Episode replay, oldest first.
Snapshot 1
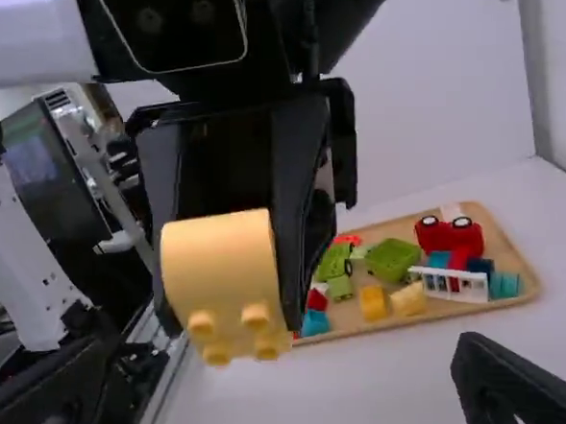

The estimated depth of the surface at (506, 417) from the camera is 0.08m.
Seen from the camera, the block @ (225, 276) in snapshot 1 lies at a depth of 0.10m.
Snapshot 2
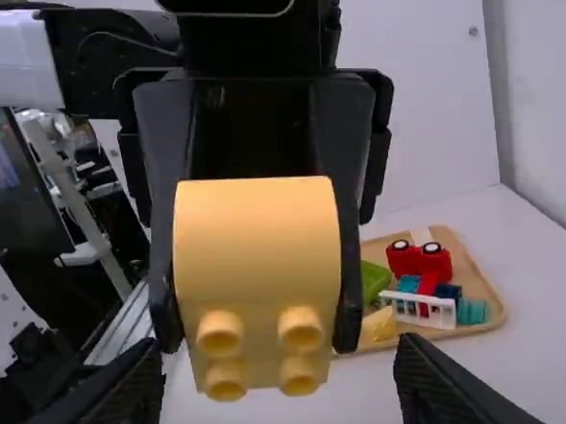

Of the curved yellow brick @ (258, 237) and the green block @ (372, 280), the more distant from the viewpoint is the green block.
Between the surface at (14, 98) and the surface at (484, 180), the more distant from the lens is the surface at (484, 180).
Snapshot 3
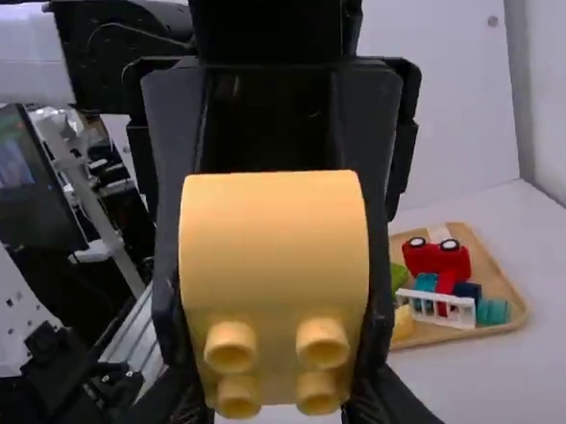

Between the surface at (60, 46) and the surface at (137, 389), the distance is 0.46m.
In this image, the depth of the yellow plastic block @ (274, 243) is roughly 0.06m.
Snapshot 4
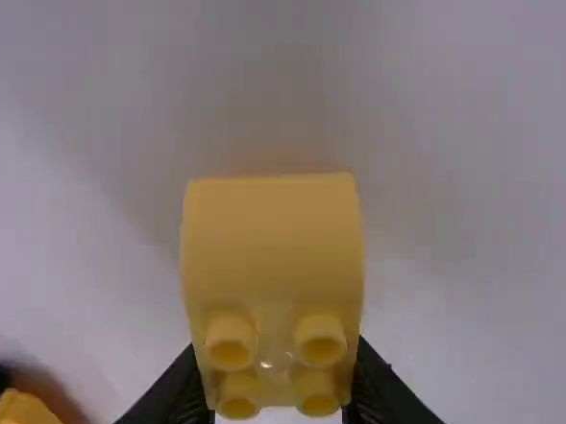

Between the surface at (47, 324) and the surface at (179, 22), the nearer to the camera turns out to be the surface at (179, 22).
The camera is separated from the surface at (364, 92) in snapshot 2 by 0.12m.
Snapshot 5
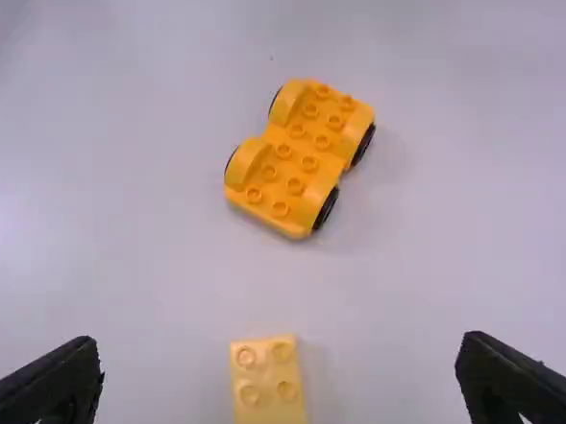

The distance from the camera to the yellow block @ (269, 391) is 0.17m.
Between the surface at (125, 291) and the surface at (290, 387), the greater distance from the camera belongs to the surface at (125, 291).
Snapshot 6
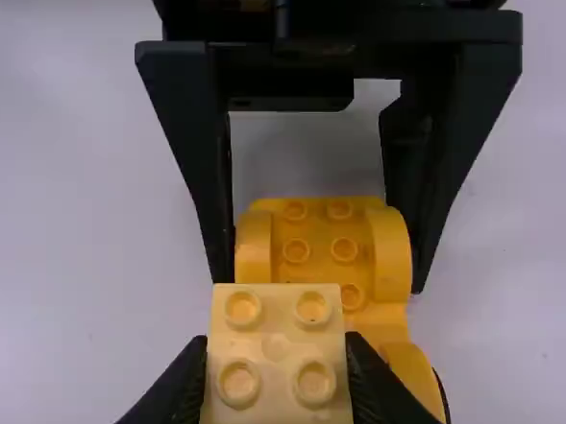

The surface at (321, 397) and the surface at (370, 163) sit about 0.12m from each other.
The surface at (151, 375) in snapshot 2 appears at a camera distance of 0.09m.
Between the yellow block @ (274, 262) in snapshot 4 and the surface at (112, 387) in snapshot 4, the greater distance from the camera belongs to the surface at (112, 387) in snapshot 4.
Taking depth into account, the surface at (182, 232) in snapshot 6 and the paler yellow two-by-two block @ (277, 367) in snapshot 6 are 0.09m apart.
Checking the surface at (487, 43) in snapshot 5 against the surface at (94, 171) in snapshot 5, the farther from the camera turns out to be the surface at (487, 43) in snapshot 5.
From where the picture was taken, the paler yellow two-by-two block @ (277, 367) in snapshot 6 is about 0.09m away.
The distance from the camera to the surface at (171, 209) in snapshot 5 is 0.23m.
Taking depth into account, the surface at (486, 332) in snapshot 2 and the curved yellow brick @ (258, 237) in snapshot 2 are 0.49m apart.
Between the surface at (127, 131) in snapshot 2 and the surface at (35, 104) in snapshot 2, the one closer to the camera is the surface at (127, 131) in snapshot 2.
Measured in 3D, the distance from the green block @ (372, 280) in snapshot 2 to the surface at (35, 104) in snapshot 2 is 0.47m.
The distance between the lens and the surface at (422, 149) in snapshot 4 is 0.08m.
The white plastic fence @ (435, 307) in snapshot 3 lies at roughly 0.49m from the camera.
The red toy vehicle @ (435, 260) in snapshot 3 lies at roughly 0.54m from the camera.
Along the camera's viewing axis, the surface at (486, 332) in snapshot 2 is 0.47m out.
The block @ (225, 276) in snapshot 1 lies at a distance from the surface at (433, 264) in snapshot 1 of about 0.50m.
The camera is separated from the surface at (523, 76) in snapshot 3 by 0.69m.
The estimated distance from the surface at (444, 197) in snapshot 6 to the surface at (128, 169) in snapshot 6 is 0.14m.
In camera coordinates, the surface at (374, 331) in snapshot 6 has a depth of 0.12m.
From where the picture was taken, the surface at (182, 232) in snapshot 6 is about 0.16m away.
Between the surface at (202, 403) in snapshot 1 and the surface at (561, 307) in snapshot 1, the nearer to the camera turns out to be the surface at (561, 307) in snapshot 1.
